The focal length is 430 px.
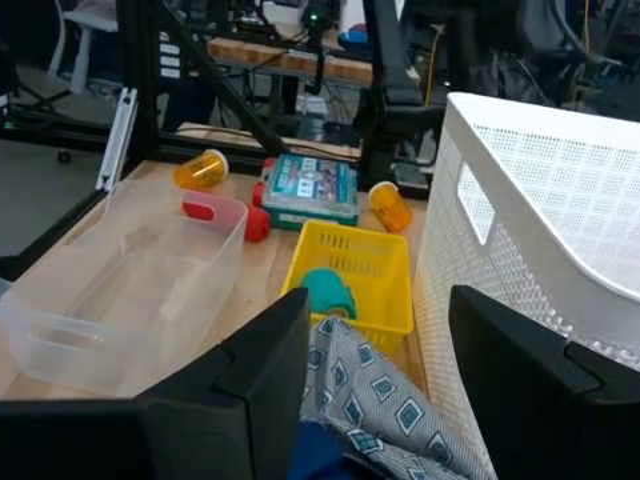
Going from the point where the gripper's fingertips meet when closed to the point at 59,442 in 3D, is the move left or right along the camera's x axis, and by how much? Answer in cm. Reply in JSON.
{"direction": "left", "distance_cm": 3.9}

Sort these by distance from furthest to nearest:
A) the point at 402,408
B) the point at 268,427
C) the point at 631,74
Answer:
the point at 631,74 > the point at 402,408 > the point at 268,427

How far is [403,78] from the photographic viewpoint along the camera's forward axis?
24.16 inches

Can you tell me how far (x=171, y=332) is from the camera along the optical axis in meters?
0.34

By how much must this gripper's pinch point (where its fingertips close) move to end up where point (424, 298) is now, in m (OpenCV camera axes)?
(0.081, 0.036, 0.294)

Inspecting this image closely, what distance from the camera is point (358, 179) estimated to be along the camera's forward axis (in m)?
0.69

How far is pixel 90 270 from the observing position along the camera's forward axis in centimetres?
45.4

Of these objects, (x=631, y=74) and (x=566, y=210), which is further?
(x=631, y=74)

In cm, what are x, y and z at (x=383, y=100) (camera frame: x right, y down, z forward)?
(8.9, -19.4, 60.1)

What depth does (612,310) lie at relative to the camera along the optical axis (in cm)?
15.1

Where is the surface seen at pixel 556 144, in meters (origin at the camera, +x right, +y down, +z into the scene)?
(0.220, -0.088, 0.388)

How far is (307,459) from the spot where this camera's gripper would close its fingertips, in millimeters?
162

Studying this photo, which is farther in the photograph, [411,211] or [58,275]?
[411,211]

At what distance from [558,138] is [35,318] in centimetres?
44.7

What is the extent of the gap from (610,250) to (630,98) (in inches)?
164.60

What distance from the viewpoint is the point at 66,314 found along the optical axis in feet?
1.32

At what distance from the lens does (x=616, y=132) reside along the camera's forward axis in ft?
1.28

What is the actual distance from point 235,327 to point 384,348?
143 millimetres

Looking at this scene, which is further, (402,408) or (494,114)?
(494,114)

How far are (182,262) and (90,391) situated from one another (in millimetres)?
174

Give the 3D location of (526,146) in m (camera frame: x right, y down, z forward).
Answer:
(0.191, -0.087, 0.389)

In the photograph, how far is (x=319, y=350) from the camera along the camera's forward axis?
317mm

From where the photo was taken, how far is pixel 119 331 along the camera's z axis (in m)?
0.31

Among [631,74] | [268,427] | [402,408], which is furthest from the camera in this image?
[631,74]

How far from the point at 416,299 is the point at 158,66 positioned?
49.2cm

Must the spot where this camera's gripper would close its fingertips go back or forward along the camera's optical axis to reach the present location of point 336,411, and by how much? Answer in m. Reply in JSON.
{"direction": "forward", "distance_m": 0.173}

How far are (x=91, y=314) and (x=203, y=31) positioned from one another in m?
1.52
